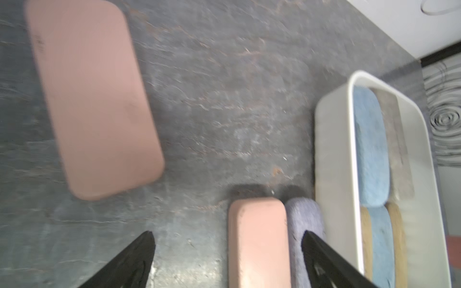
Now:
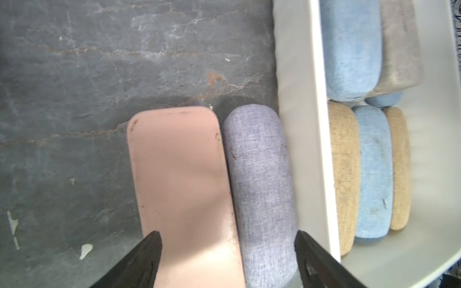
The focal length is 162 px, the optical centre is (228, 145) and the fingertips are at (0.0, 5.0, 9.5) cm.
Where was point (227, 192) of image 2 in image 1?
[288, 265]
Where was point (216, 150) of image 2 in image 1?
[284, 232]
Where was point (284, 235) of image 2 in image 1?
out of view
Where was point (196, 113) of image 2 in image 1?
[275, 205]
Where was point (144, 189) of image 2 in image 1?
[244, 258]
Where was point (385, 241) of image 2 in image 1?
out of view
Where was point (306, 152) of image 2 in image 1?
[342, 242]
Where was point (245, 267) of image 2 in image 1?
out of view
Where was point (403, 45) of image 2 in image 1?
[401, 174]
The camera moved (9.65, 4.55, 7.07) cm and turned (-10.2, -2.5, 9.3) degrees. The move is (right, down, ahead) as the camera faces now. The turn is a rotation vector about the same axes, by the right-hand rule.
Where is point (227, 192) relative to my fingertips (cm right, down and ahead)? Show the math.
Match in image 1: (288, 265)
Lens distortion: small
With the camera's turn undone = (288, 265) rotated by (10.2, 2.5, -9.3) degrees = (305, 217)
Disparity in x = 305 − 227 = 78 px
Pixels from centre = 305 − 228 = 77 px
Depth = (focal length × move right − pixels from centre × move ahead) ÷ disparity = (162 × 9.65 − 77 × 7.07) ÷ 78 = (1563.3 − 544.39) ÷ 78 = 1018.91 ÷ 78 = 13.1 cm
Right of the camera ≈ -0.1 cm
Down from the camera ≈ 3.6 cm
Offset = (right, down, depth) − fingertips = (-0.1, 3.6, 13.1) − (0.0, 5.0, 9.5) = (-0.1, -1.4, 3.6) cm
If I closed now, would that point be between the fingertips? no
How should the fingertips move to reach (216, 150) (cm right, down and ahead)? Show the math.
Match in image 1: (284, 232)
Lens distortion: small
With the camera's turn undone = (284, 232) rotated by (10.2, 2.5, -9.3) degrees = (298, 189)
Disparity in x = 298 − 216 = 82 px
Pixels from centre = 298 − 228 = 70 px
Depth = (focal length × move right − pixels from centre × move ahead) ÷ disparity = (162 × 9.65 − 70 × 7.07) ÷ 82 = (1563.3 − 494.9) ÷ 82 = 1068.4 ÷ 82 = 13.0 cm
Right of the camera = (x − centre x) × depth ÷ focal length = (216 − 228) × 13.0 ÷ 162 = -1.0 cm
Down from the camera = (y − centre y) × depth ÷ focal length = (150 − 145) × 13.0 ÷ 162 = 0.4 cm
Offset = (right, down, depth) − fingertips = (-1.0, 0.4, 13.0) − (0.0, 5.0, 9.5) = (-1.0, -4.6, 3.5) cm
If I closed now, would that point be between the fingertips? no
